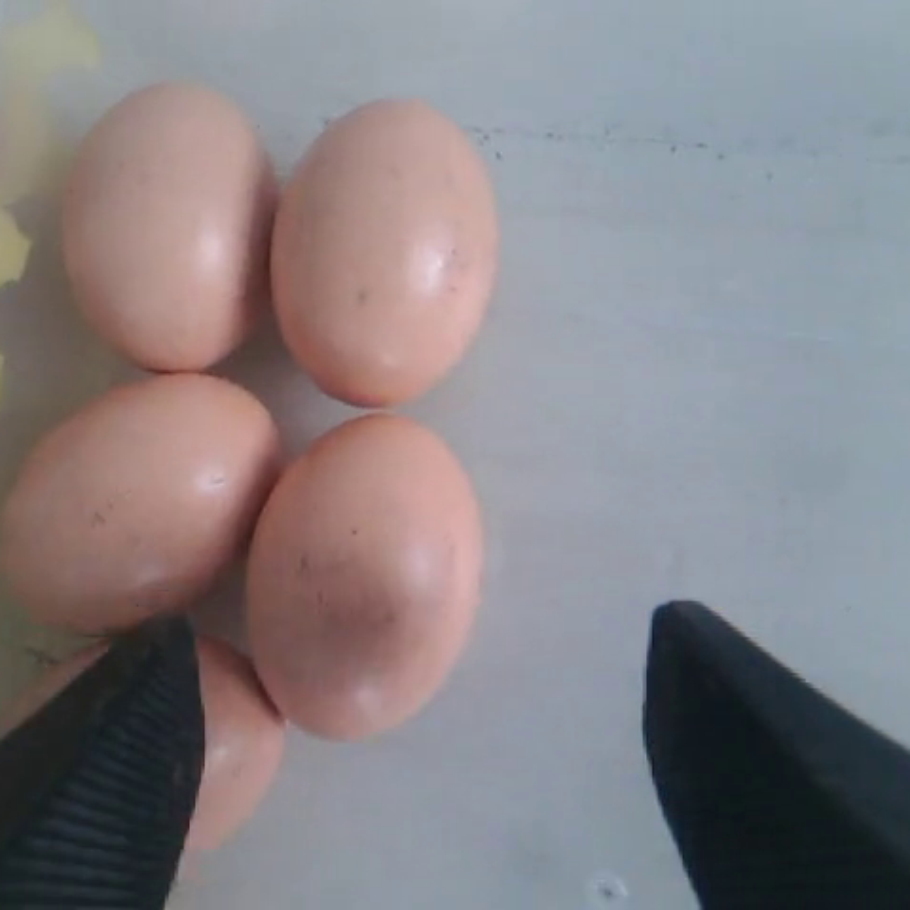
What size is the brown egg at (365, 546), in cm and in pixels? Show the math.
Physical size ≈ 5.6 cm
Edge pixels: (350, 738), (376, 416)
Size in the image = sqrt((376 - 350)^2 + (738 - 416)^2) = 323 px
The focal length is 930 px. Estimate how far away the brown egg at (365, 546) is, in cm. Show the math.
Depth = focal length * physical size / size in the image = 930 * 5.6 / 323 = 16.1 cm
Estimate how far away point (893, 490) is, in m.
0.186
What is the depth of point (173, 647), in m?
0.107
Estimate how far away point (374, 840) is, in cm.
19.4
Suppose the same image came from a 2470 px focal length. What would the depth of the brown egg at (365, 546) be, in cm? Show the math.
Depth = focal length * physical size / size in the image = 2470 * 5.6 / 323 = 42.8 cm
